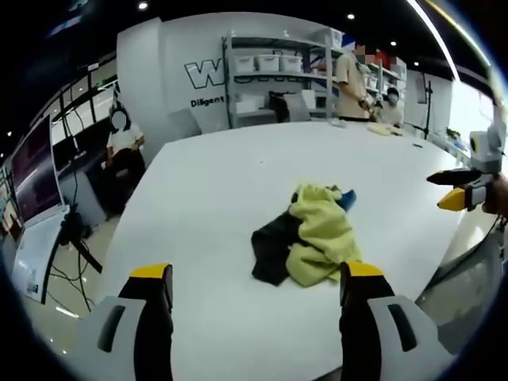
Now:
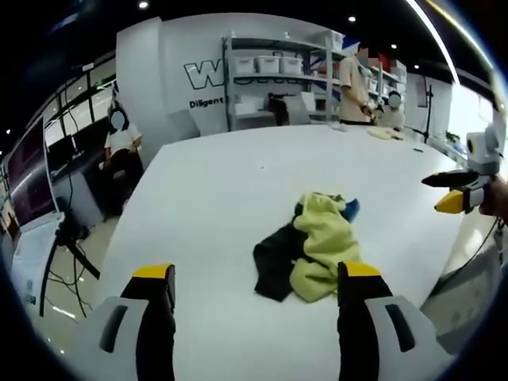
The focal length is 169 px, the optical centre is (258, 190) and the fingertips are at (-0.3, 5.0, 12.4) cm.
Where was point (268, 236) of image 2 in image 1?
[266, 224]
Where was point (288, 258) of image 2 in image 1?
[285, 244]
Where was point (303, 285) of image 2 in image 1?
[299, 269]
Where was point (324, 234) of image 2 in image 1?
[318, 219]
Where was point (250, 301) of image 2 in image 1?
[247, 286]
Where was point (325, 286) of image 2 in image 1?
[320, 270]
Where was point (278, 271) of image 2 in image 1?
[275, 258]
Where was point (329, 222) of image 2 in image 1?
[323, 208]
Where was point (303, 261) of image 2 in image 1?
[298, 245]
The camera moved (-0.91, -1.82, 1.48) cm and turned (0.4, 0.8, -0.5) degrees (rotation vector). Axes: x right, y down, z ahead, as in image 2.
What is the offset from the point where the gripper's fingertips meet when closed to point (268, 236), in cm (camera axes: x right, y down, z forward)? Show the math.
Match in image 1: (266, 224)
Lens distortion: too large to triangulate
Depth ≈ 31.7 cm
Right of the camera ≈ 1.9 cm
Down from the camera ≈ 9.0 cm
Offset = (right, down, depth) − fingertips = (1.9, 9.0, 31.7) − (-0.3, 5.0, 12.4) = (2.2, 4.0, 19.3) cm
Would closing now pinch that exact spot? no
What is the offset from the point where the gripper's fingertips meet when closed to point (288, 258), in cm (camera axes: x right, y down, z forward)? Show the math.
Match in image 1: (285, 244)
Lens distortion: too large to triangulate
Depth ≈ 27.0 cm
Right of the camera ≈ 5.2 cm
Down from the camera ≈ 11.7 cm
Offset = (right, down, depth) − fingertips = (5.2, 11.7, 27.0) − (-0.3, 5.0, 12.4) = (5.5, 6.7, 14.6) cm
Would closing now pinch that exact spot? no
